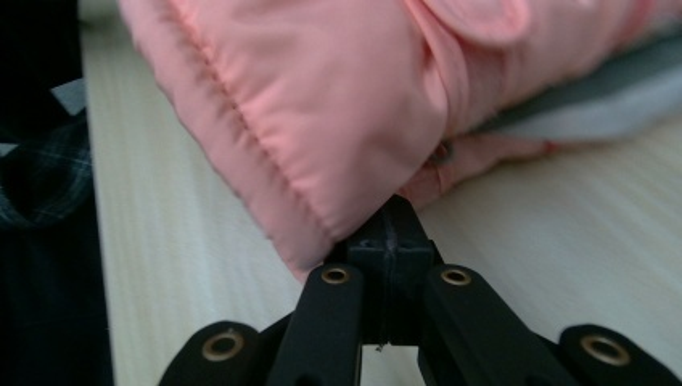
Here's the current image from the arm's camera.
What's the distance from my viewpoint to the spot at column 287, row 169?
From where the picture was taken, the spot at column 287, row 169 is about 7.8 centimeters away.

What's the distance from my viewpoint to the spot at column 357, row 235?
From where the picture was taken, the spot at column 357, row 235 is about 8.2 centimeters away.

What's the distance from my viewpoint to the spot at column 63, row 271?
From where the picture was taken, the spot at column 63, row 271 is about 27.1 centimeters away.

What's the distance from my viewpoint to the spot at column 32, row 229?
From where the picture was taken, the spot at column 32, row 229 is about 28.8 centimeters away.

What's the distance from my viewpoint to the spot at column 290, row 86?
From where the picture was taken, the spot at column 290, row 86 is about 7.7 centimeters away.

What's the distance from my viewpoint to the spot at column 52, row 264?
From where the picture was taken, the spot at column 52, row 264 is about 27.4 centimeters away.

